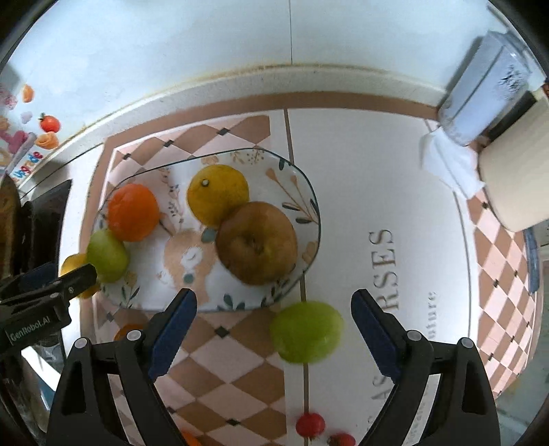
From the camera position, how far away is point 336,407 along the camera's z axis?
0.541 feet

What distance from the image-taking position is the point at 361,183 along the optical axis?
22.0cm

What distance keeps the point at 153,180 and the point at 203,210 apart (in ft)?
0.351

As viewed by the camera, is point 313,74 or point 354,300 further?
point 313,74

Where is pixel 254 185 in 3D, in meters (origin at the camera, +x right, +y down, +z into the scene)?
(-0.020, -0.050, 0.216)

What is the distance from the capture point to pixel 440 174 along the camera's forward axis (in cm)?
21.1

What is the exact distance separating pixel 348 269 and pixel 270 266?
0.095 meters

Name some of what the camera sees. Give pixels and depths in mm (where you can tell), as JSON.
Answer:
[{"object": "tissue box", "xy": [480, 92]}, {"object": "checkered mat", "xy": [240, 377], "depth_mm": 182}, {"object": "plate", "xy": [302, 191], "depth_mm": 196}, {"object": "cream container", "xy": [515, 178]}]

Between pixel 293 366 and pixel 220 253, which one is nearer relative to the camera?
pixel 220 253

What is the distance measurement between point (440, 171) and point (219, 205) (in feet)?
0.919

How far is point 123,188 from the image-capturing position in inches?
7.07

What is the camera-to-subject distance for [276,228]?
0.149m

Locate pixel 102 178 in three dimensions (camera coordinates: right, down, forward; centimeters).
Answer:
(-28.2, -9.0, 25.6)

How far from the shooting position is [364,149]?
230 mm

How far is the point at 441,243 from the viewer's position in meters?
0.196

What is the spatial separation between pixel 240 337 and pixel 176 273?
9.3cm

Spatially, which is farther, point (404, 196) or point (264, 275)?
point (404, 196)

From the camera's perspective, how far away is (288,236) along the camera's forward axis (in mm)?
152
